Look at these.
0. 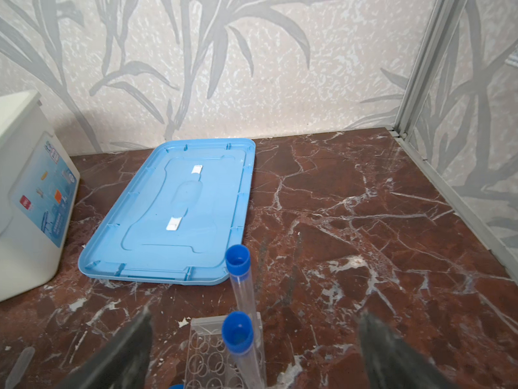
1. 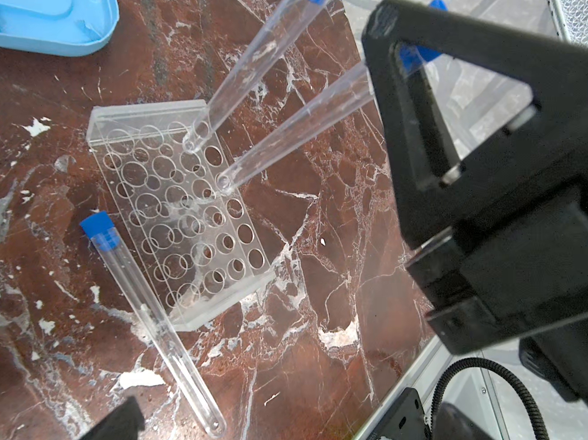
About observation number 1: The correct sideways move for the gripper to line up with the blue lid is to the left.
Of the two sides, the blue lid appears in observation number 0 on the left.
